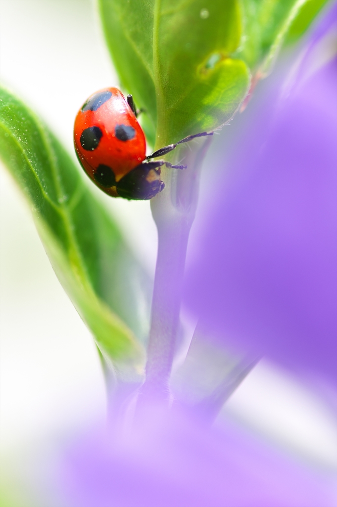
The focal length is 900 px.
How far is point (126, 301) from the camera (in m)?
0.06
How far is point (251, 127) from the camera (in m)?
0.05
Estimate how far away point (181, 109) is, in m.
0.04
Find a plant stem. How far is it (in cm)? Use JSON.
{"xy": [170, 263], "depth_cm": 4.6}
